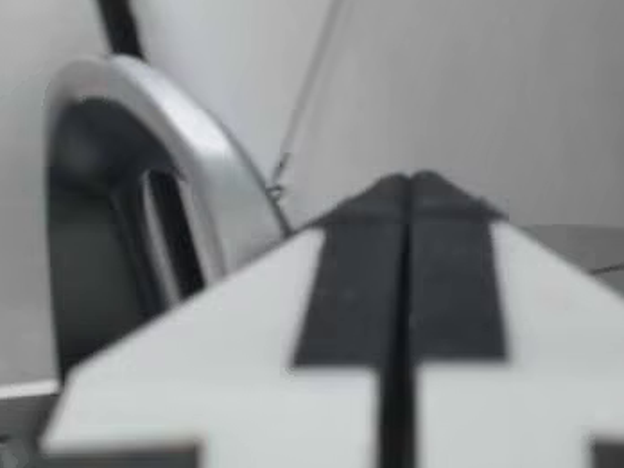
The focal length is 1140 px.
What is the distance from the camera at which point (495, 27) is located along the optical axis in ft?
1.335

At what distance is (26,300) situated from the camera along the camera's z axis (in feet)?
2.751

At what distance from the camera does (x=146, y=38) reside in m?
0.696

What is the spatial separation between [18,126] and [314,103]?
308mm

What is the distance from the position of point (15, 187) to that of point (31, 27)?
0.116m

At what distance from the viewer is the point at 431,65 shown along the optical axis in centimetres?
45.0

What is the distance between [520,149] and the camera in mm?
419

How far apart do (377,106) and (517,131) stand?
93 millimetres

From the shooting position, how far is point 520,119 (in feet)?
1.355

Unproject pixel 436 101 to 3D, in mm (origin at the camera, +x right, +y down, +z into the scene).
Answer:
(50, -53, 456)

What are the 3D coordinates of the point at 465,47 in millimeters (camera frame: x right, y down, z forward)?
(58, -70, 427)

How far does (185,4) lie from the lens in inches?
24.84

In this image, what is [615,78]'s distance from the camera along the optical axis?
363 mm

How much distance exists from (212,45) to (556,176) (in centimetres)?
27.0

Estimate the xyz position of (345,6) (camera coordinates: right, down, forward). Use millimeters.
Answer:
(14, -98, 490)

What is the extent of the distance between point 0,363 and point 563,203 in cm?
56.4

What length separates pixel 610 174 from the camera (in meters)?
0.381

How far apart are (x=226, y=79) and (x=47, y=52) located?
0.626 ft
